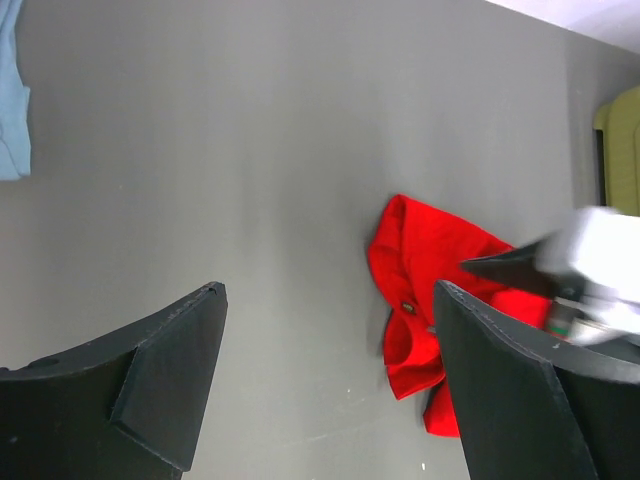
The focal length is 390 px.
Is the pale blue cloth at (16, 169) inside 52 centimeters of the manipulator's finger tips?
Yep

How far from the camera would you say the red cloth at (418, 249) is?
43.4 centimeters

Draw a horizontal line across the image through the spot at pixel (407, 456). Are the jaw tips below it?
Nope

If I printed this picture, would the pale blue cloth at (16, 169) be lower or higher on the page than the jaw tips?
Higher

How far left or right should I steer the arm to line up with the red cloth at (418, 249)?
10.1 centimeters to the right

